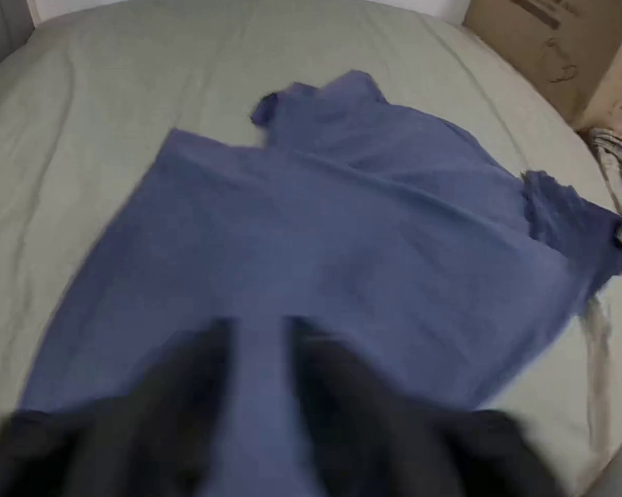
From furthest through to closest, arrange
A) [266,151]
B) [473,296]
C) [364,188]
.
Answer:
[266,151]
[364,188]
[473,296]

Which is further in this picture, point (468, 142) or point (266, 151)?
point (468, 142)

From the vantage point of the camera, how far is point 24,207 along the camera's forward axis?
18.9 centimetres

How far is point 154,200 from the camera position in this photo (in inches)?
8.83

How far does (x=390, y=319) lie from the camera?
18.6 centimetres

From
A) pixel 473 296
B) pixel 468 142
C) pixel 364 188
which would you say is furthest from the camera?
pixel 468 142

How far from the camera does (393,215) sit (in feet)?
0.759

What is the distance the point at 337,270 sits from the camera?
0.644 ft

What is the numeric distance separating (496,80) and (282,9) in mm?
530

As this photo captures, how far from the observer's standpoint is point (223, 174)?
24.5cm

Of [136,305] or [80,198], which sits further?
[80,198]

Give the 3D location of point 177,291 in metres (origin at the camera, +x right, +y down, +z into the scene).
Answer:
(-0.086, 0.030, 0.176)

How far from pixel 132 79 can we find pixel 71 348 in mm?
357

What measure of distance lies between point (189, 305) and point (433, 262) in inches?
6.95

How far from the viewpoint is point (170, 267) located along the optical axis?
0.597ft

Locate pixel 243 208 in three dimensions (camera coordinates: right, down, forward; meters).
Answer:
(-0.050, -0.030, 0.212)

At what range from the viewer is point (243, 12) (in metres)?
0.471

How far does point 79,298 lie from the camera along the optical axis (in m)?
0.169

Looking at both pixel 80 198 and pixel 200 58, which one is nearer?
pixel 80 198

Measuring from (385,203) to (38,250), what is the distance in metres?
0.305

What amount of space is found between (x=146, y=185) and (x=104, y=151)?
0.078 meters

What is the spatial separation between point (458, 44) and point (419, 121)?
1.895ft

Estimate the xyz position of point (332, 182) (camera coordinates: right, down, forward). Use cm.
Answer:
(1.8, -5.3, 23.4)
